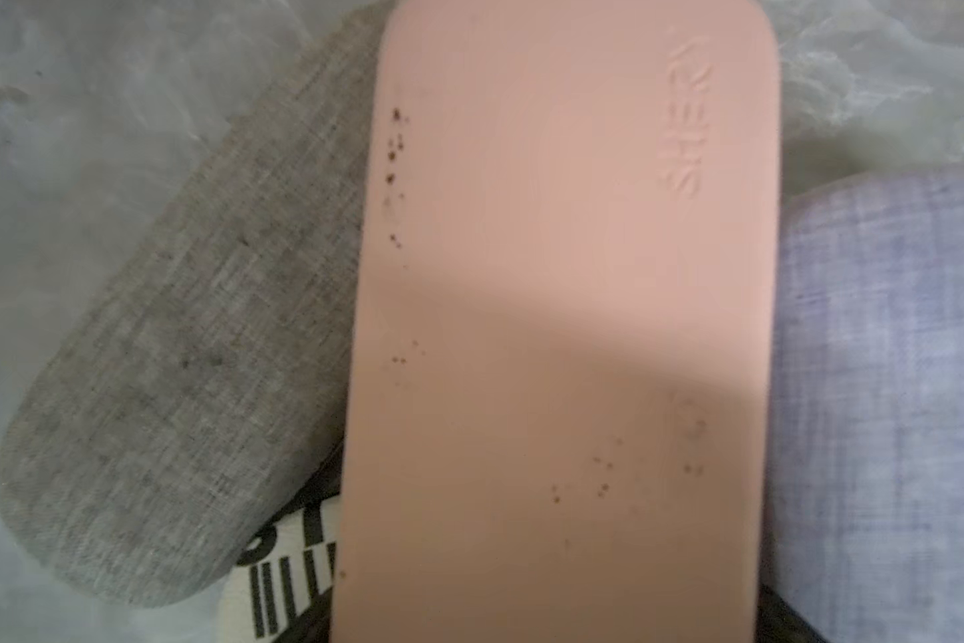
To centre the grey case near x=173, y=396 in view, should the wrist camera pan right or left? left
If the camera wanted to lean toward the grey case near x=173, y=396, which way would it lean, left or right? left
